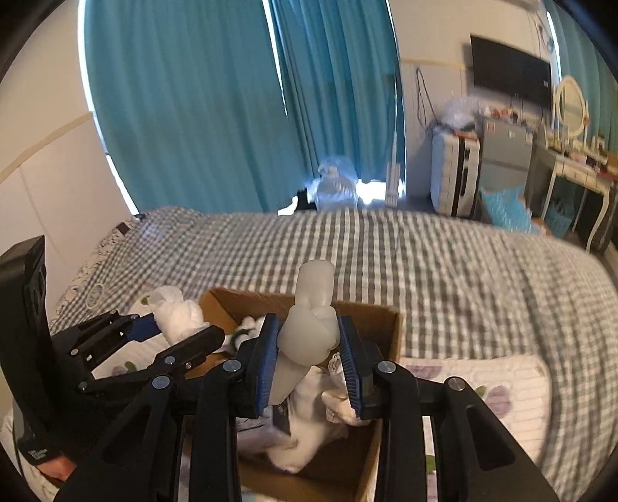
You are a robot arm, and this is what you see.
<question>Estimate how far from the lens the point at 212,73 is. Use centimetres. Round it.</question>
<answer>Approximately 93 cm.</answer>
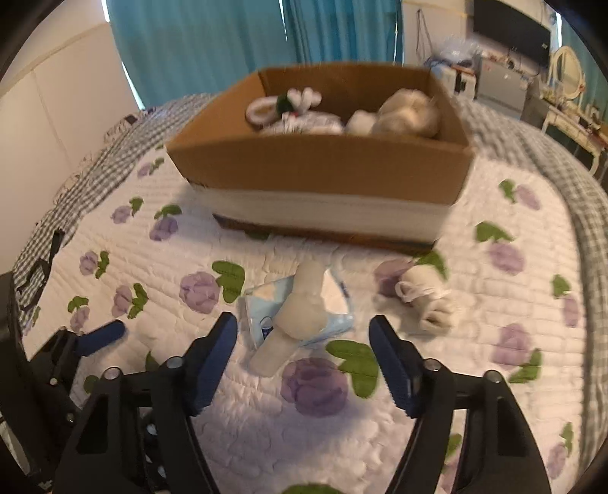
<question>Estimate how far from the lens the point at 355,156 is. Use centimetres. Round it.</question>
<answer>Approximately 12 cm.</answer>
